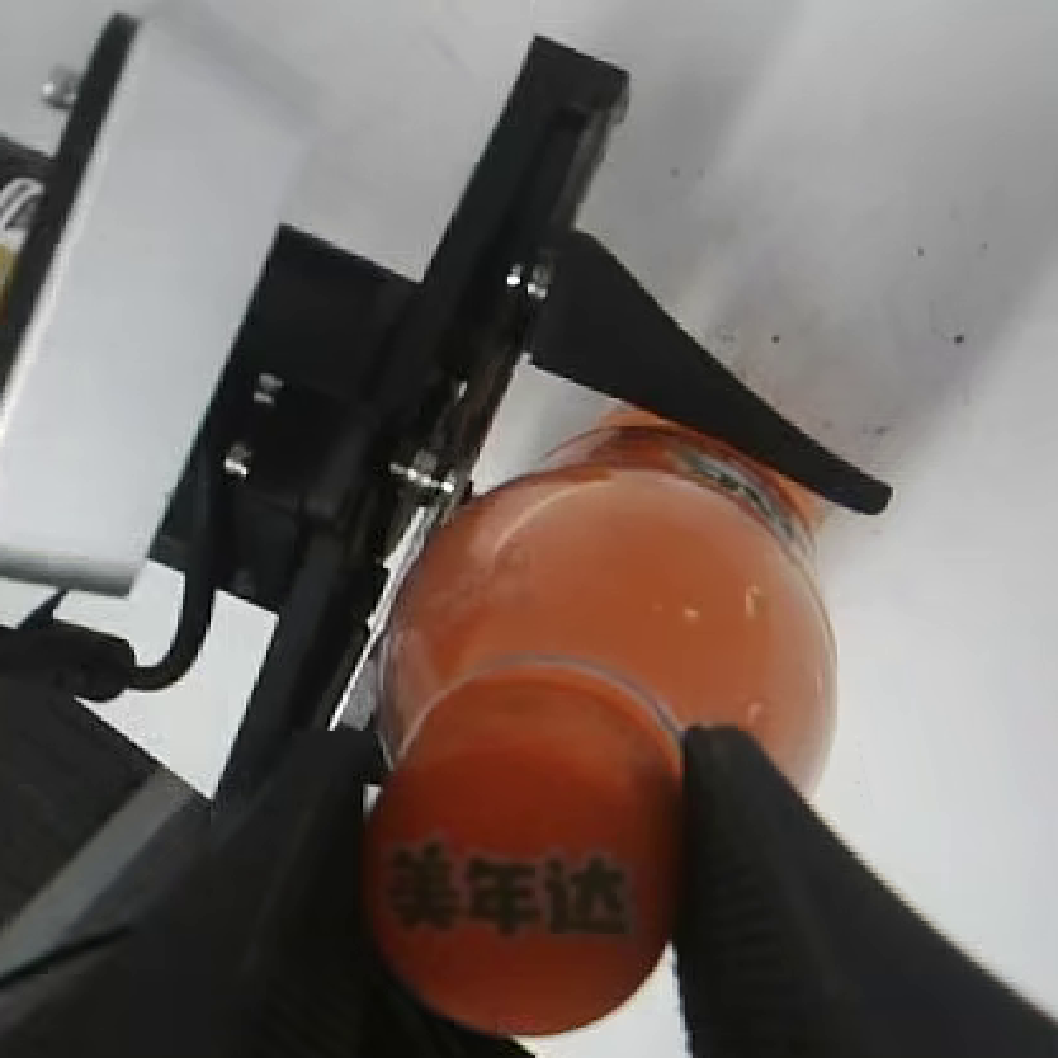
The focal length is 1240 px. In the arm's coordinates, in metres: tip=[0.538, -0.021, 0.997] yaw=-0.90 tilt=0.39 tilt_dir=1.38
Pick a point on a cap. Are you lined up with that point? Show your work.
Cap: at (523, 879)
Where the gripper would land: (529, 823)
Offset right in the image ≈ 0.004 m
Offset up in the image ≈ 0.002 m
Image right, in the arm's axes = (cos(yaw), sin(yaw)) = (cos(-0.90), sin(-0.90)) = (0.622, -0.783)
Image up, in the arm's axes = (-sin(yaw), cos(yaw)) = (0.783, 0.622)
Move = offset right · image right + offset up · image up = 0.004 · (0.622, -0.783) + 0.002 · (0.783, 0.622) = (0.004, -0.002) m
Target = tip + move = (0.538, -0.021) + (0.004, -0.002) = (0.542, -0.023) m
Distance to move = √(0.004² + (-0.002)²) = 0.004 m
Lined up (within 0.02 m)? 0.004 < 0.02, so yes
